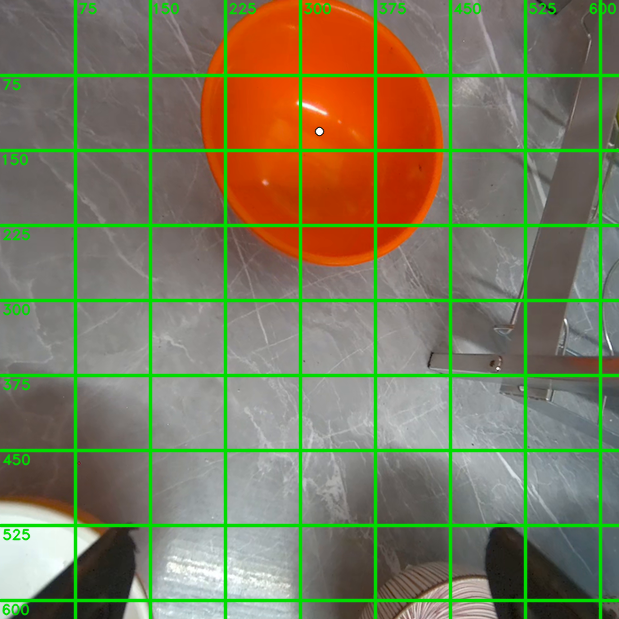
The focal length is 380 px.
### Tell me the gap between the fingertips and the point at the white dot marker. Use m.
0.180

